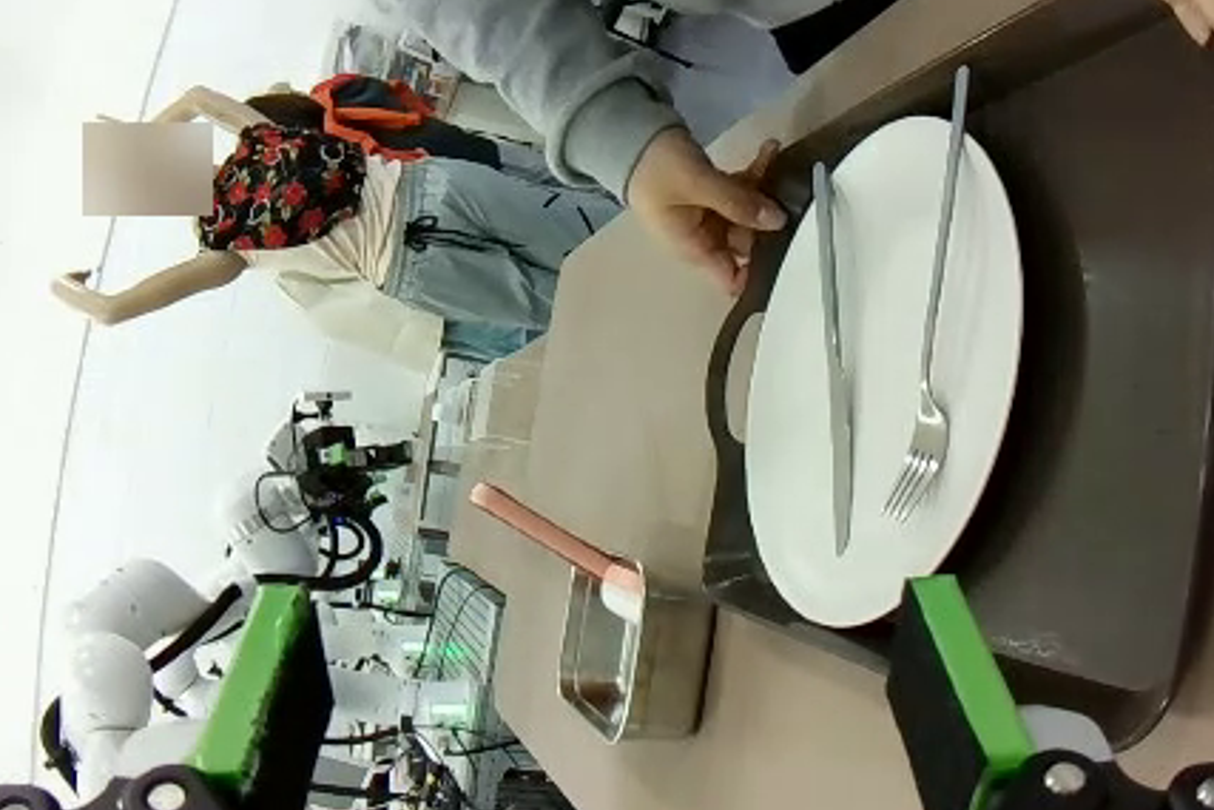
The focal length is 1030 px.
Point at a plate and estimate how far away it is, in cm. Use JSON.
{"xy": [891, 183], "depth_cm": 52.2}
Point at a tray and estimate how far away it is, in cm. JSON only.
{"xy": [1104, 115], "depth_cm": 38.9}
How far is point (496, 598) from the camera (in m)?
2.252
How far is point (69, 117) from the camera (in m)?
3.816
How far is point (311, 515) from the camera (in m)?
1.343
